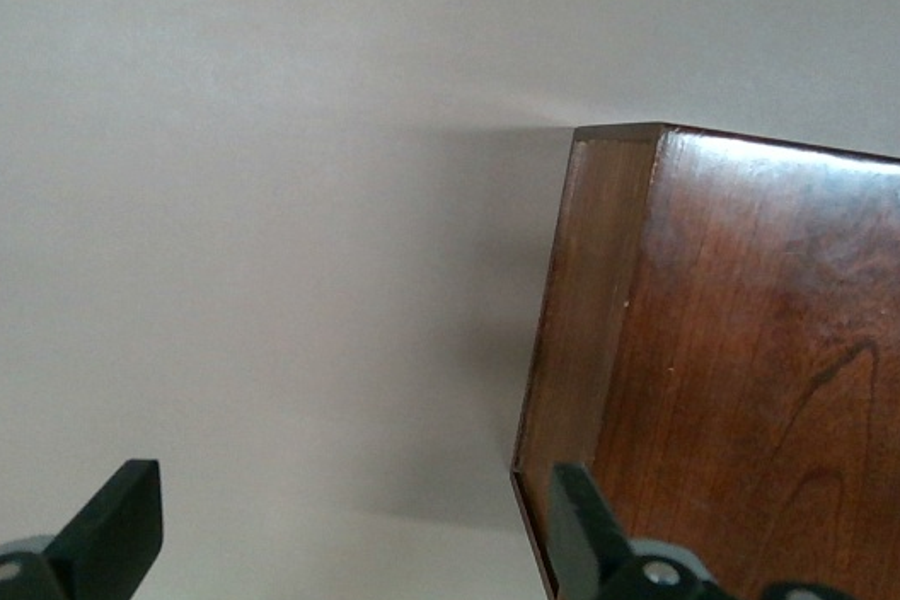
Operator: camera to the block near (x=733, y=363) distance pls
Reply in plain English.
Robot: From the viewpoint of this photo, the block near (x=733, y=363) is 420 mm away.
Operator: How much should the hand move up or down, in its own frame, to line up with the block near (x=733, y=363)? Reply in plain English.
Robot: The up/down offset of the block near (x=733, y=363) from the tool axis, in the gripper frame, is 34 mm down.
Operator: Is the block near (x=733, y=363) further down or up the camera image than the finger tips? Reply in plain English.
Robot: In the camera image, the block near (x=733, y=363) appears further up.
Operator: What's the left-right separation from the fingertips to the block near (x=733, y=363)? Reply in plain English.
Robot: The off-center distance of the block near (x=733, y=363) from the gripper centerline is 226 mm to the right.
